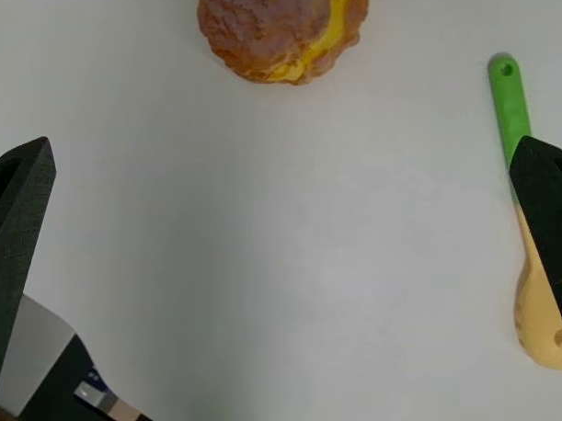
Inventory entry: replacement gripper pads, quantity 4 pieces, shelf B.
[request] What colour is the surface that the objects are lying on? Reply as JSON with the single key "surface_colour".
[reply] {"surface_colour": "white"}
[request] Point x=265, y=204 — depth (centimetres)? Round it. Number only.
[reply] 33
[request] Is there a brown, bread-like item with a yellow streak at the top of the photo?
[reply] Yes, a brown, bread-like item with a yellow streak is at the top.
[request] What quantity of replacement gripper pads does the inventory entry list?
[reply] 4 pieces
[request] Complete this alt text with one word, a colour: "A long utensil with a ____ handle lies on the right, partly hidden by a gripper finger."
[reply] Green
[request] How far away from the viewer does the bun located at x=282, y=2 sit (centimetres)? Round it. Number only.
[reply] 25
